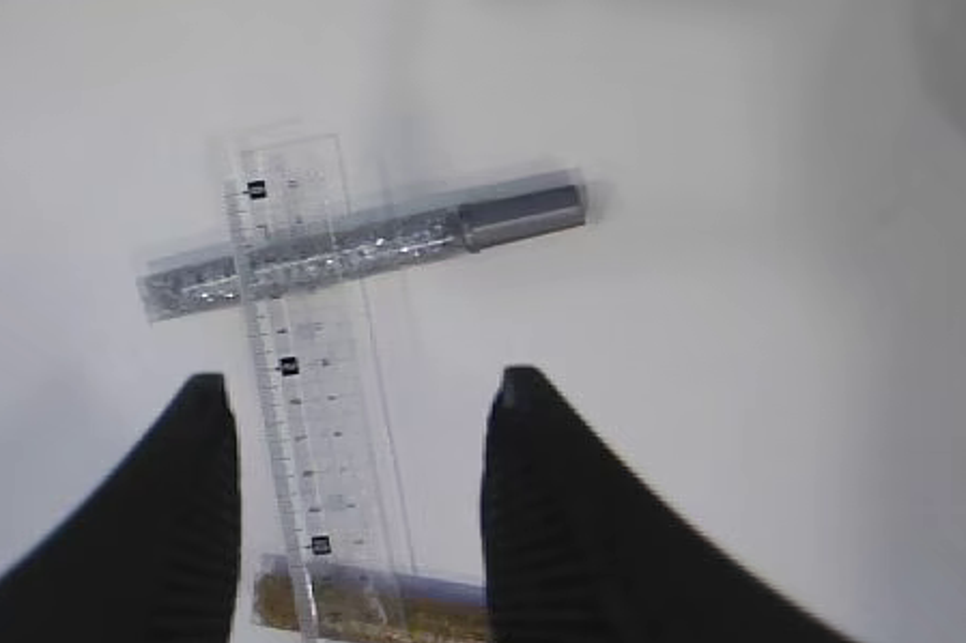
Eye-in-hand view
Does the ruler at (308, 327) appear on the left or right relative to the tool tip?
left
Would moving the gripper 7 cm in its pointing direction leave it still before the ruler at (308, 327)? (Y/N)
Y
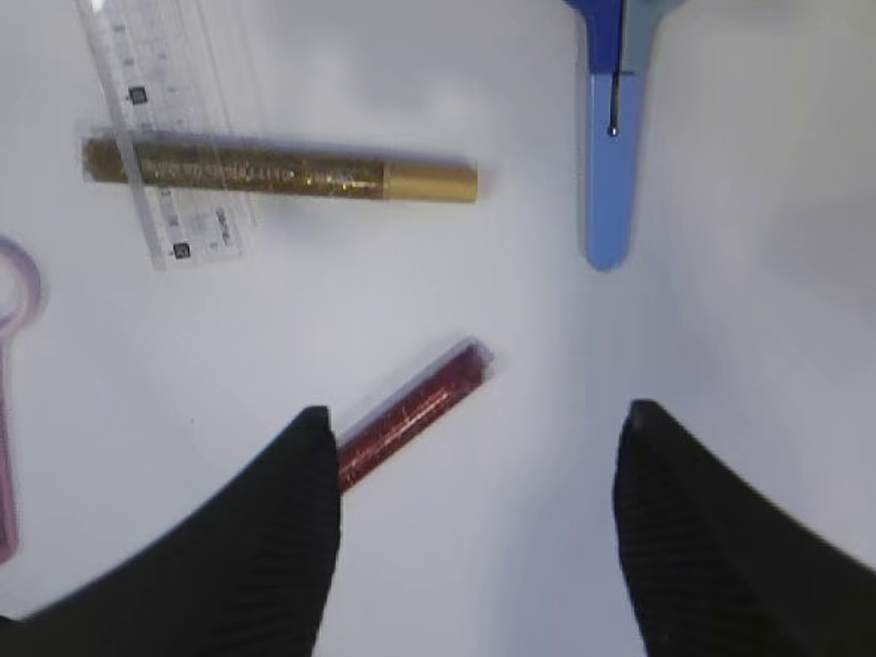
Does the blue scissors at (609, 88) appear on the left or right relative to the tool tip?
right
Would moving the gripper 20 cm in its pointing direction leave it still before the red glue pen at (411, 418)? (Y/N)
N
